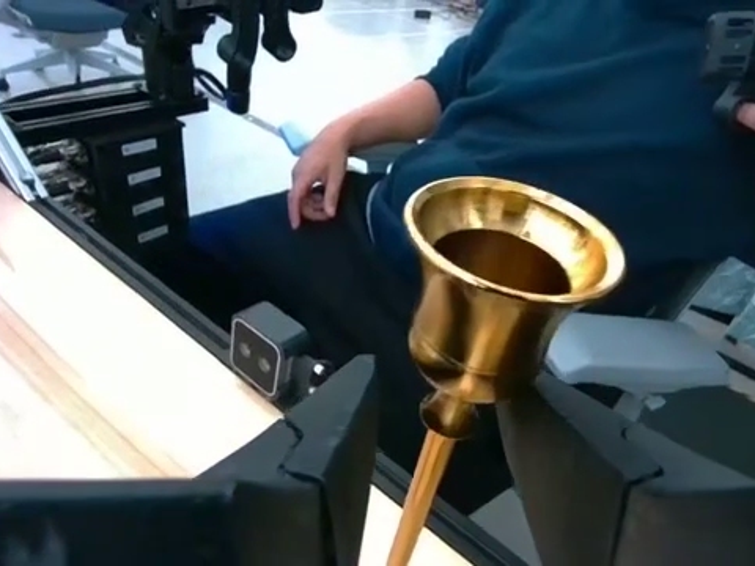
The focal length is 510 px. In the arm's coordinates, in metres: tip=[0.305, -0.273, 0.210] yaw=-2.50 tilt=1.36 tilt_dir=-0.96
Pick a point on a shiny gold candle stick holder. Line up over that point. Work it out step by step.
Shiny gold candle stick holder: pixel (491, 307)
Spot straight below the gripper: (439, 376)
Offset right in the picture ≈ 0.000 m
Offset up in the picture ≈ -0.022 m (measured in the arm's xy plane; from this camera angle, the point appears above the landing spot)
Picture right, in the arm's axes = (cos(yaw), sin(yaw)) = (cos(-2.50), sin(-2.50)) = (-0.801, -0.598)
Picture up, in the arm's axes = (-sin(yaw), cos(yaw)) = (0.598, -0.801)
Move = offset right * picture right + offset up * picture up = 0.000 * (-0.801, -0.598) + (-0.022) * (0.598, -0.801) = (-0.013, 0.018) m
New position = tip + move = (0.305, -0.273) + (-0.013, 0.018) = (0.292, -0.255) m
Distance to move = sqrt((-0.013)^2 + 0.018^2) = 0.022 m
Already lined up (within 0.02 m)? 0.022 >= 0.02, so no
